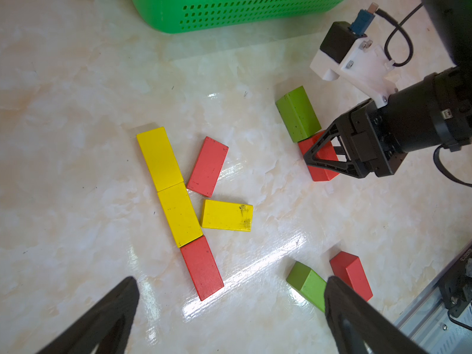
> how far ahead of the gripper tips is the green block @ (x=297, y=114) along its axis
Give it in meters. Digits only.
0.20
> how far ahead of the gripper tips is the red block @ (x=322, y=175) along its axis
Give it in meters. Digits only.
0.17
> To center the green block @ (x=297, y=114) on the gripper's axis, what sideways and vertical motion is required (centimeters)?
right: 8; up: 4
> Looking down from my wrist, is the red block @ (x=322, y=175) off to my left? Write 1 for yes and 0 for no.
0
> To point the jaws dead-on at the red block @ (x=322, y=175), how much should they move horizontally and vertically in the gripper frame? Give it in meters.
right: 0.12; down: 0.03
